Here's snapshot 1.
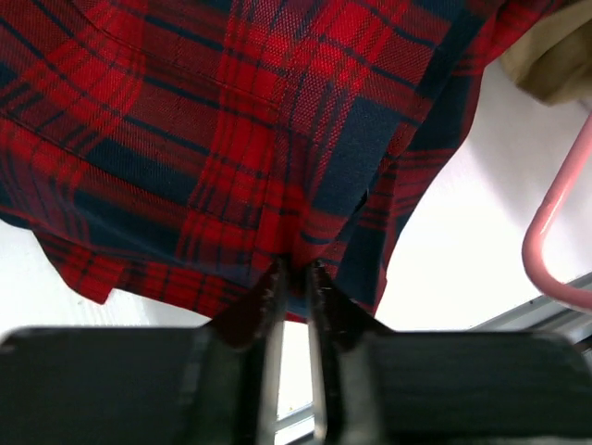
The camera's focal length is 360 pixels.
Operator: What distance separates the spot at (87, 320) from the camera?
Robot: About 20.2 cm
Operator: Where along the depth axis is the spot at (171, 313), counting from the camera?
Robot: About 21.4 cm
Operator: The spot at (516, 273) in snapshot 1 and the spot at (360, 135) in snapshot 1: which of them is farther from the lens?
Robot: The spot at (516, 273) in snapshot 1
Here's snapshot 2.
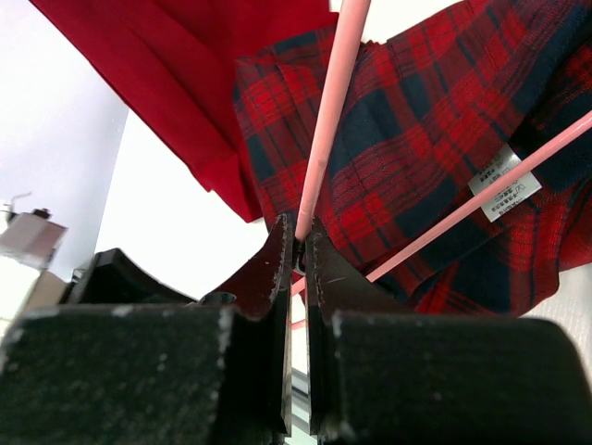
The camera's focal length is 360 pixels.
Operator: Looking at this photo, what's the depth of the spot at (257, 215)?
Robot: About 45.8 cm
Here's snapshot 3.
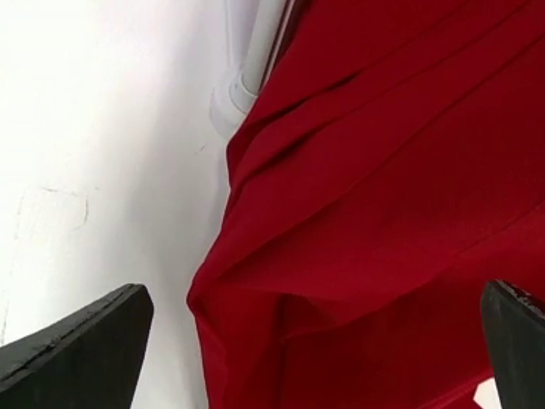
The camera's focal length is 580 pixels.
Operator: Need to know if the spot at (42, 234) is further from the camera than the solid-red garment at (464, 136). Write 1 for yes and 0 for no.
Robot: 1
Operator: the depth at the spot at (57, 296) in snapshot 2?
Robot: About 20.6 cm
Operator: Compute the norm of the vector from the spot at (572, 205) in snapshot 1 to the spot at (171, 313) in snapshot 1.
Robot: About 30.6 cm
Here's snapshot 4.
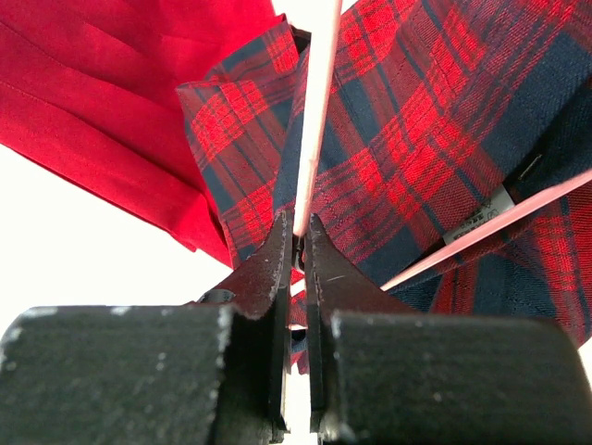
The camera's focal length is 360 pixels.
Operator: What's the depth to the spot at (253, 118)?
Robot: About 28.0 cm
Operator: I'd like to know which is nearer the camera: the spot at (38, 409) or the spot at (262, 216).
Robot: The spot at (38, 409)
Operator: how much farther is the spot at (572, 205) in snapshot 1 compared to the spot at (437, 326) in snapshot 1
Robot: About 3.8 cm
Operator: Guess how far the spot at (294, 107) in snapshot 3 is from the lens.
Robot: About 30.1 cm
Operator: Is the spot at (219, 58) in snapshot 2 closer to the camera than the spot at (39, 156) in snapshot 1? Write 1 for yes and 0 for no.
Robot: 0
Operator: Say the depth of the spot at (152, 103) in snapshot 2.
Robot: About 38.6 cm
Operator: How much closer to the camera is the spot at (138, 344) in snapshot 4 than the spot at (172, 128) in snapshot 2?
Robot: 38.0 cm
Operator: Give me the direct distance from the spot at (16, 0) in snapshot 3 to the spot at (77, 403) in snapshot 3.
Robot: About 40.7 cm
